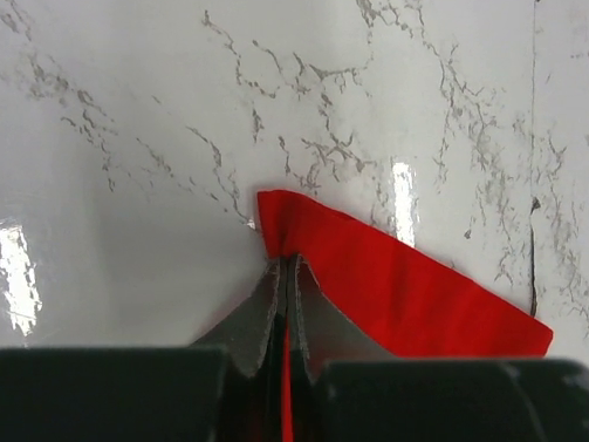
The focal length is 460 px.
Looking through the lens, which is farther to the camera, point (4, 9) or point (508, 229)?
point (508, 229)

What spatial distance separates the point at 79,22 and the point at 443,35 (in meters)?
0.119

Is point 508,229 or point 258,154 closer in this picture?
point 258,154

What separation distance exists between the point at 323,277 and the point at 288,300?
0.055 metres

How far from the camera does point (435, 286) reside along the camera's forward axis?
0.178 m

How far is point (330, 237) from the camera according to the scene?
0.157 metres

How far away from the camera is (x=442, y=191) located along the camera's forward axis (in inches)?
6.90

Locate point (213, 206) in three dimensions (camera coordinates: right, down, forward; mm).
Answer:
(-25, -4, 143)

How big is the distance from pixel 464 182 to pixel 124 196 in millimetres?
124

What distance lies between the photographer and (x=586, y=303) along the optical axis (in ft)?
0.721

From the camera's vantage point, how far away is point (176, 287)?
0.471ft

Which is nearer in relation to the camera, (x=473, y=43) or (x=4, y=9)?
(x=4, y=9)

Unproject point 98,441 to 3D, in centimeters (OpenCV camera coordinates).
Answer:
(-1.3, 1.4, 3.0)

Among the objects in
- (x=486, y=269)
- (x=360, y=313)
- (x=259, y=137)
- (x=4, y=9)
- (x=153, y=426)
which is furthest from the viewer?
(x=486, y=269)

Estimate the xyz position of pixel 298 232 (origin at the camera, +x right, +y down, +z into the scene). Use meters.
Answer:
(0.001, 0.004, 0.152)

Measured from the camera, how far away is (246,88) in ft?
0.458

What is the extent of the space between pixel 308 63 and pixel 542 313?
0.157 meters

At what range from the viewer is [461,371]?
0.033 m

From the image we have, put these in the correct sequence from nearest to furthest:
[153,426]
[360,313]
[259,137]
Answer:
[153,426] → [259,137] → [360,313]

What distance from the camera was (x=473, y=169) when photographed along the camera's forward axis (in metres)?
0.179

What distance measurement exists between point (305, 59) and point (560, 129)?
0.120 metres

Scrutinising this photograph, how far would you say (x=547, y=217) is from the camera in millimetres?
199

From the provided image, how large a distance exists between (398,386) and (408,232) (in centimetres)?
14.5
